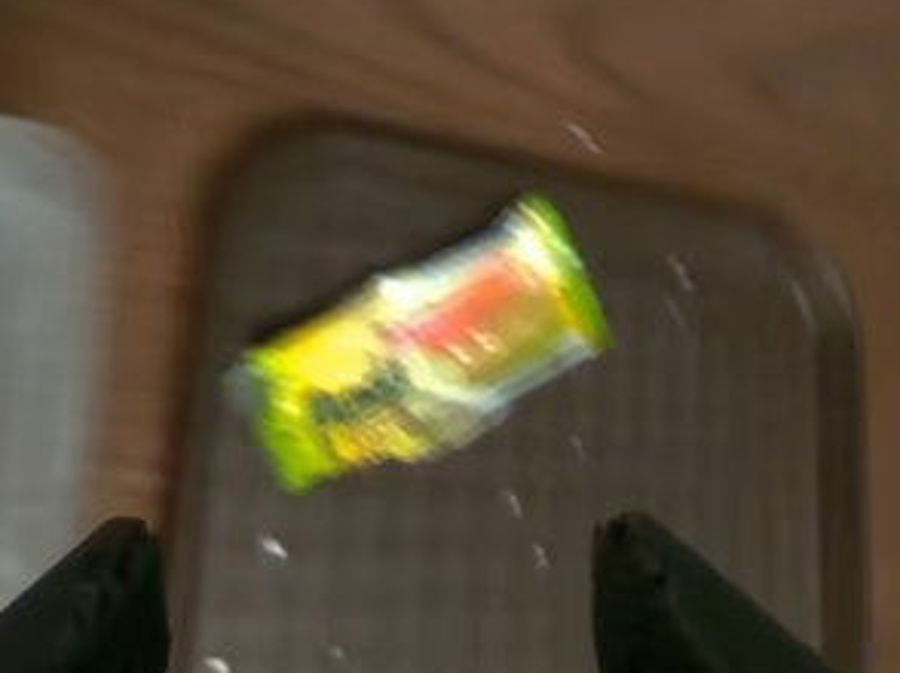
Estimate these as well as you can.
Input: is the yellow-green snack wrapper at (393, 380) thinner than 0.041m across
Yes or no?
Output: no
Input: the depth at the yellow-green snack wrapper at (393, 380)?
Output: 0.340m
